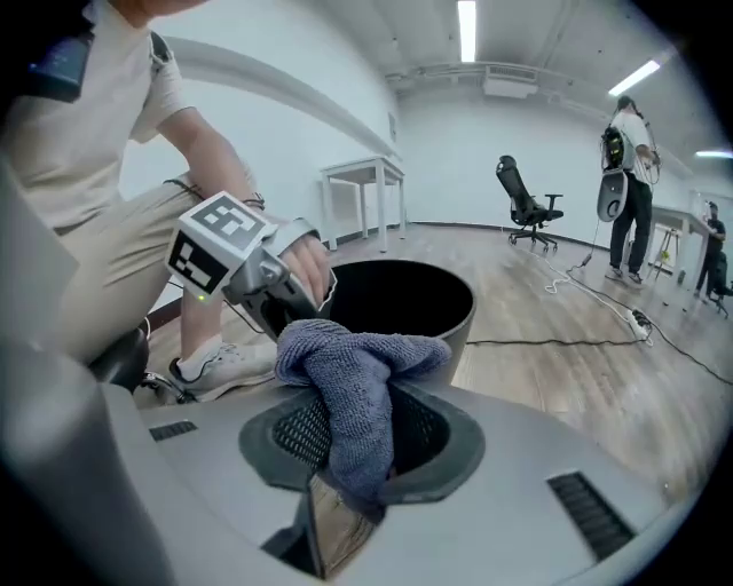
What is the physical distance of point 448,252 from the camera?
4.479 ft

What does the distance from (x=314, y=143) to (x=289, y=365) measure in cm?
196.2

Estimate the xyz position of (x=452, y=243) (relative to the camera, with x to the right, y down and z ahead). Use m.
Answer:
(0.973, -0.520, 1.737)

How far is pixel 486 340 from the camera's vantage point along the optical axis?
0.425 meters

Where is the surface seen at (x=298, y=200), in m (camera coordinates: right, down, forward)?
(-0.568, -0.776, 1.343)

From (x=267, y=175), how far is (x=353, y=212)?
119.0 cm

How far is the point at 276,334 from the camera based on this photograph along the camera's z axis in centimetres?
19.5

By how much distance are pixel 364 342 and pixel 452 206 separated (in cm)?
401.4

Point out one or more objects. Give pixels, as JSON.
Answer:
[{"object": "black office chair", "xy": [526, 196]}, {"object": "white table", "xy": [364, 181]}, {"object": "person", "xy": [629, 137]}]

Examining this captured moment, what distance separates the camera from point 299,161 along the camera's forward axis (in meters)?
1.253

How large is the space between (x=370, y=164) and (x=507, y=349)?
145.7 cm

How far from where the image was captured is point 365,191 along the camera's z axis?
86.36 inches

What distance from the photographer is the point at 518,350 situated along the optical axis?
1.200 ft

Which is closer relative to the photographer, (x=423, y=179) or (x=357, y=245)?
(x=357, y=245)

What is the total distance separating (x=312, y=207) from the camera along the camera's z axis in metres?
1.493

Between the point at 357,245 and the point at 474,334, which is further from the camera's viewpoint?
the point at 357,245

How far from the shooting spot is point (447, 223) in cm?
335.2
